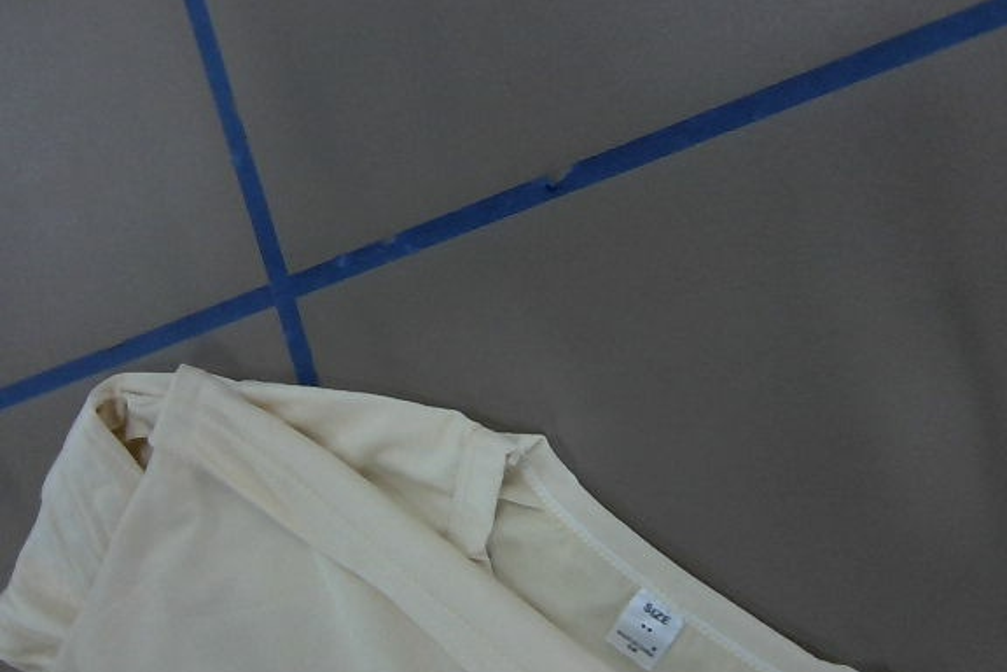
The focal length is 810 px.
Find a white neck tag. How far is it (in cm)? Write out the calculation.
Location: (647, 625)
Edge pixels: (626, 656), (663, 603)
Size in pixels = sqrt((663 - 626)^2 + (656 - 603)^2) = 65 px
Real size ≈ 2.5 cm
Distance = focal length * real size / size in pixels = 810 * 2.5 / 65 = 31.2 cm
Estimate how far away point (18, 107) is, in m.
0.387
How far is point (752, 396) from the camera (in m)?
0.290
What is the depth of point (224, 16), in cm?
35.3
